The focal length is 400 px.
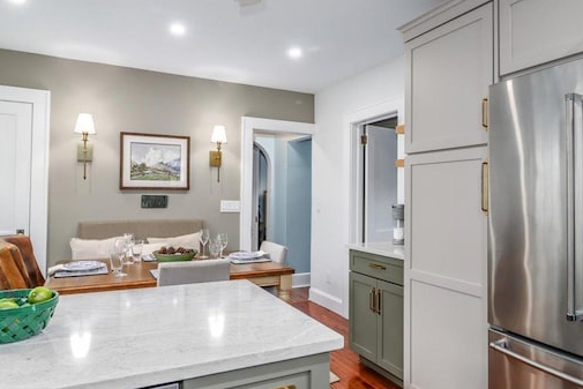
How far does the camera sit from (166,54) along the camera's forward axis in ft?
11.7

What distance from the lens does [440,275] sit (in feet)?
6.99

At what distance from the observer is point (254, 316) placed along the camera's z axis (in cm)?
122

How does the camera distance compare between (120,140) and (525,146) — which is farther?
(120,140)

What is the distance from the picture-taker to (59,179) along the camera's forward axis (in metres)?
3.69

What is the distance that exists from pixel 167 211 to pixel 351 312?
2145 millimetres

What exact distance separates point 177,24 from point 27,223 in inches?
86.5

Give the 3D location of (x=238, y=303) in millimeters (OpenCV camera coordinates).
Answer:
(-184, 378, 1385)

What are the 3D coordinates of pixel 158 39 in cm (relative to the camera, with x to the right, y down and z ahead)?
(-107, -125, 323)

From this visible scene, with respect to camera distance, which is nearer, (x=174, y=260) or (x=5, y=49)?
(x=174, y=260)

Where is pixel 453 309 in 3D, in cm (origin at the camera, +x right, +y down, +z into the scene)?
(85, 61, 206)

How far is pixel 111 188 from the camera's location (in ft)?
12.7

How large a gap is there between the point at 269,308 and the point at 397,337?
155 cm

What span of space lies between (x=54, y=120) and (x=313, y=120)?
8.89 feet

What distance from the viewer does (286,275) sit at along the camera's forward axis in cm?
270

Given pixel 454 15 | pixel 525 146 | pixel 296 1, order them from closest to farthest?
pixel 525 146 → pixel 454 15 → pixel 296 1

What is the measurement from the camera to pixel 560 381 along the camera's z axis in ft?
4.93

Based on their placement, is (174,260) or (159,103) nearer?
(174,260)

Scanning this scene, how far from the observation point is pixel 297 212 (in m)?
5.58

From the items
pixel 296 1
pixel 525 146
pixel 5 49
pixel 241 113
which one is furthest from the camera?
pixel 241 113

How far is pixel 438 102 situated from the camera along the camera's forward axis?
2166 mm

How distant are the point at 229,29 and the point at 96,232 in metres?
2.21

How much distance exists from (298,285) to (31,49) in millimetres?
3905
